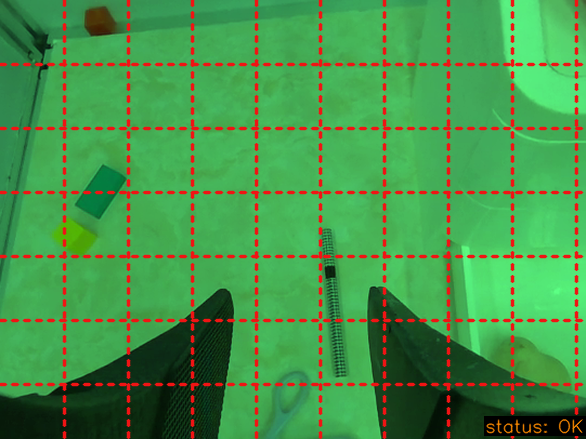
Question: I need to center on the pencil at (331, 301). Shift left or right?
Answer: Right.

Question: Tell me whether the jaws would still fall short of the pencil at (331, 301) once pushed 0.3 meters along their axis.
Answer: No.

